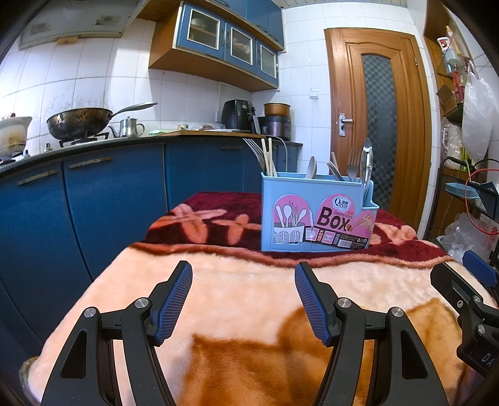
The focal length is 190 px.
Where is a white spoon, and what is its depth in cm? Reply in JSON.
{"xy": [286, 207], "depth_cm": 25.4}
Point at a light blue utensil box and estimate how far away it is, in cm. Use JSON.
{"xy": [326, 215], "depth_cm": 25.2}
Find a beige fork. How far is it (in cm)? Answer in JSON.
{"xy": [351, 171], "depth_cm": 29.4}
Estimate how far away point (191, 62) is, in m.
0.903
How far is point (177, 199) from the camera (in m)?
0.748
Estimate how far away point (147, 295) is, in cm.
17.4
